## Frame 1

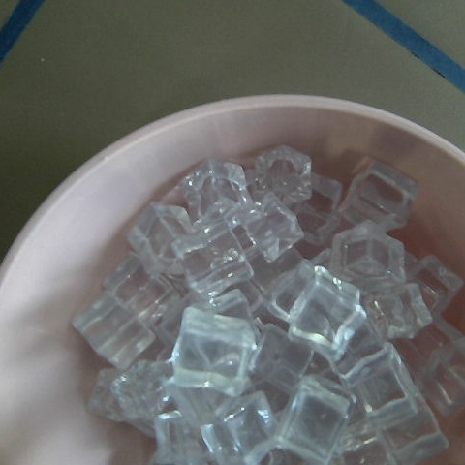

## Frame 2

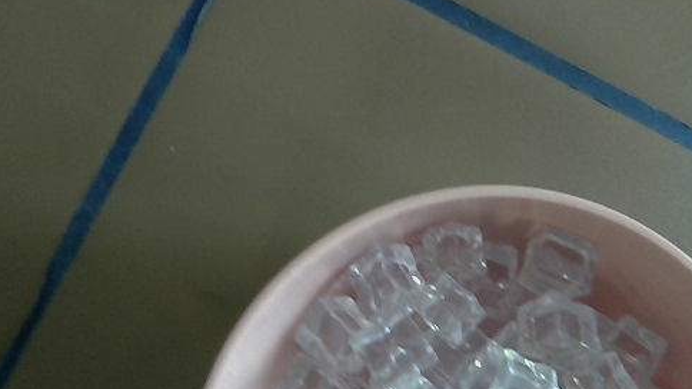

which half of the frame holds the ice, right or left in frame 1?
right
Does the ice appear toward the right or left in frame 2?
right
